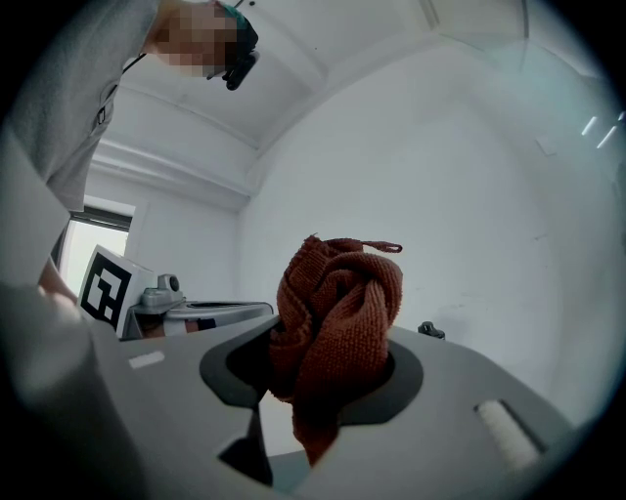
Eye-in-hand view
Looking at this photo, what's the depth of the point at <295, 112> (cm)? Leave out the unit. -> 139.2
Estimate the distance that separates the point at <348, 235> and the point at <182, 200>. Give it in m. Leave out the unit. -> 1.555
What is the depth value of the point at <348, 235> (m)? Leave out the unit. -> 0.657
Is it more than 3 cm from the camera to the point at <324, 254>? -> Yes
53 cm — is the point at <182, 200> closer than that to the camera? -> No
